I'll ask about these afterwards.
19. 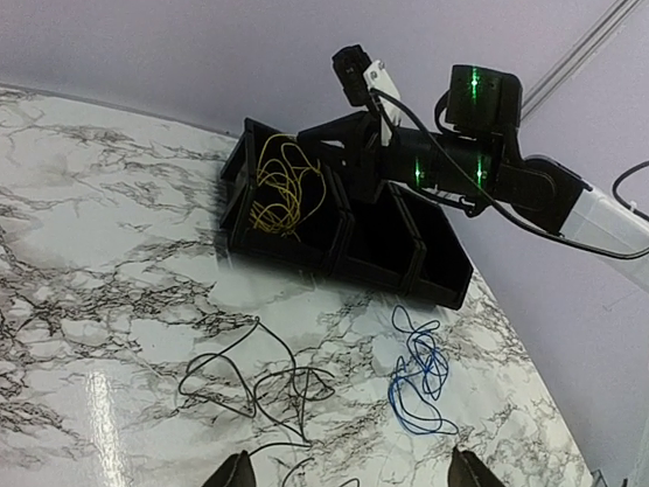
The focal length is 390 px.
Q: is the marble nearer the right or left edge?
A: left
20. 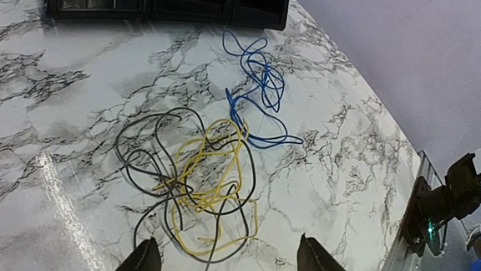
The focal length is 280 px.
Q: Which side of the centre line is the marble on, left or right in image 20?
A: left
